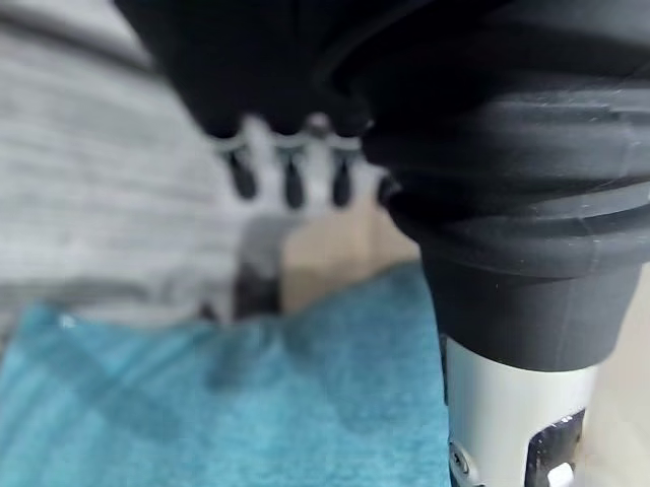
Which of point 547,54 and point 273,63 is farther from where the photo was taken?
point 273,63

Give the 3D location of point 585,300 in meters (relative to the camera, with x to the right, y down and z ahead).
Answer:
(0.059, 0.009, 0.074)

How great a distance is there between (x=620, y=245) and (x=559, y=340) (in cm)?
2.8

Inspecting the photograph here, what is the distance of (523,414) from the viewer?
89mm

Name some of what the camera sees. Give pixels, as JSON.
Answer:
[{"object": "blue cushion", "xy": [222, 397]}]

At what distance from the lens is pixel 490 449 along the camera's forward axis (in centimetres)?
11.2

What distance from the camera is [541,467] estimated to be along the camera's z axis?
10.9 centimetres

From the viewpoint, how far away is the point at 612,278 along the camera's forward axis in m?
0.072

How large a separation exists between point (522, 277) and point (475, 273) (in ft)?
0.033

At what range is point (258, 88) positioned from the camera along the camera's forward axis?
0.105 meters

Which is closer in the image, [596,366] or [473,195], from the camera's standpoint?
[473,195]

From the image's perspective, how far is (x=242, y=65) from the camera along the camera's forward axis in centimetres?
9.4

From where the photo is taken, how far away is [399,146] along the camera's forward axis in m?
0.068

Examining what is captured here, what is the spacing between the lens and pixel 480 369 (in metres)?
0.092

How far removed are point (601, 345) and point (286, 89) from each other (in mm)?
118

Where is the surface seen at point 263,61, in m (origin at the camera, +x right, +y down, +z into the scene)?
(-0.020, -0.058, 0.092)

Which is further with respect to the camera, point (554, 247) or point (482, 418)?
point (482, 418)
